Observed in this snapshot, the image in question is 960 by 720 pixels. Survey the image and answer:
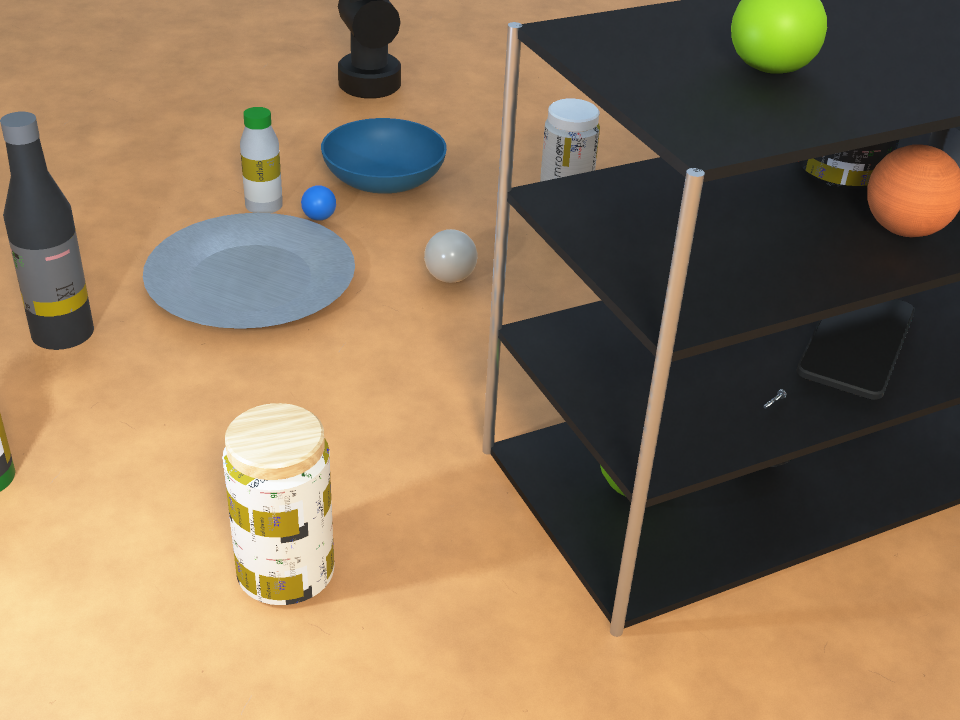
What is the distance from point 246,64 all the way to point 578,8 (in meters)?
0.554

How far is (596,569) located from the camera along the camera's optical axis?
0.965 meters

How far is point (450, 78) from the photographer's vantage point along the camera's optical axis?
1.698 metres

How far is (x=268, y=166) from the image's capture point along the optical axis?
1353 millimetres

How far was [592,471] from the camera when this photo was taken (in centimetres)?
105.6

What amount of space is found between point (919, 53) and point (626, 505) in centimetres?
42.6

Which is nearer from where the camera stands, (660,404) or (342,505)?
(660,404)

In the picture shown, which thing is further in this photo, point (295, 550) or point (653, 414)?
point (295, 550)

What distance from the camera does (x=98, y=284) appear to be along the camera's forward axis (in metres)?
1.262

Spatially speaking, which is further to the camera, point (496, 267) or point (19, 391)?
point (19, 391)

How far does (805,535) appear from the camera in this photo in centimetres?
100.5

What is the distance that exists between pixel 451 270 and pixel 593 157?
0.221 metres

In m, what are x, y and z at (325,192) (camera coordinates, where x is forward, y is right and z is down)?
(1.359, -0.174, -0.189)

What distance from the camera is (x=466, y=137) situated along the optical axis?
1559mm

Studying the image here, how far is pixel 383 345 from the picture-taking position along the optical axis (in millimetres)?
1200

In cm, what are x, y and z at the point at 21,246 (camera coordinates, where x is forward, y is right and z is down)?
(110.1, -41.9, -10.4)

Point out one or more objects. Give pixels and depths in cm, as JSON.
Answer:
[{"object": "bowl", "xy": [383, 154], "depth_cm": 149.7}, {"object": "bottle", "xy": [43, 242], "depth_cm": 109.9}]

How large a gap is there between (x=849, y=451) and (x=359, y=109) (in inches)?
32.66
